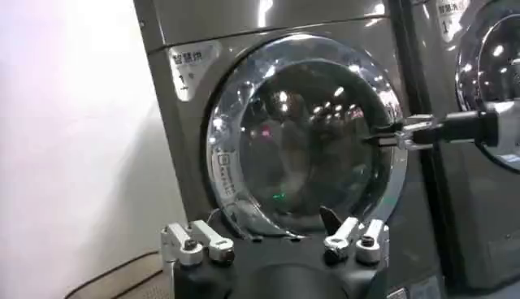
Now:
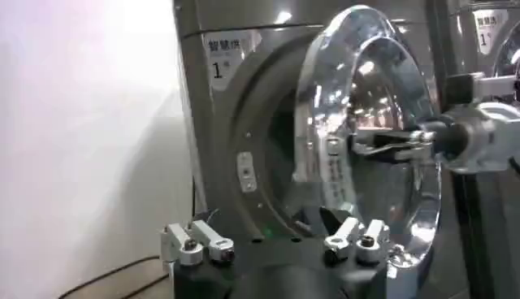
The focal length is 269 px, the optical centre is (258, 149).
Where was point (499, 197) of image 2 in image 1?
[465, 177]
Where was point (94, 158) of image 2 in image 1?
[89, 162]
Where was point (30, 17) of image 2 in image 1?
[12, 31]
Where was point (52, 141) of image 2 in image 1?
[47, 150]
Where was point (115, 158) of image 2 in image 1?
[110, 162]
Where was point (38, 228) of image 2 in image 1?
[43, 233]
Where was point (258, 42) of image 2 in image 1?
[219, 52]
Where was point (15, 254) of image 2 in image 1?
[25, 258]
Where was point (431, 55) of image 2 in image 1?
[393, 44]
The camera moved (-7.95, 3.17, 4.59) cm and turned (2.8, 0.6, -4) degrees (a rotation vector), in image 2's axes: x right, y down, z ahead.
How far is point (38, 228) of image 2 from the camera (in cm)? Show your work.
Match in image 1: (43, 233)
Lens distortion: small
Corrected for the turn = (43, 233) rotated by (-2.8, -0.6, 4) degrees = (29, 233)
Disparity in x = 29 - 38 = -9 px, too small to triangulate
Estimated depth ≈ 119.4 cm
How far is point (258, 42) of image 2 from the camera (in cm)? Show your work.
Match in image 1: (219, 52)
Lens distortion: small
Corrected for the turn = (219, 52) rotated by (-2.8, -0.6, 4) degrees = (223, 64)
Disparity in x = 223 - 258 = -35 px
Pixels from centre = 223 - 258 = -35 px
Depth = (focal length * move right - pixels from centre * move ahead) / disparity = (269 * (-7.95) - (-35) * 4.59) / (-35) = (-2138.55 - (-160.65)) / (-35) = -1977.9 / (-35) = 56.5 cm
